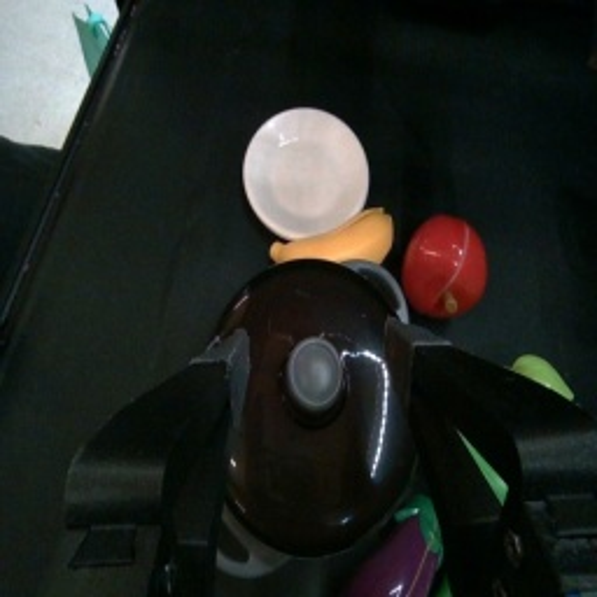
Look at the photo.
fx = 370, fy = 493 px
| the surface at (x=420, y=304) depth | 25.5 centimetres. |
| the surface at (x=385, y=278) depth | 22.7 centimetres. |
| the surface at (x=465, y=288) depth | 24.0 centimetres. |
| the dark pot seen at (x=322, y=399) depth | 16.4 centimetres. |
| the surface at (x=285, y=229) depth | 28.4 centimetres. |
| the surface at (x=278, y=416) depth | 17.3 centimetres. |
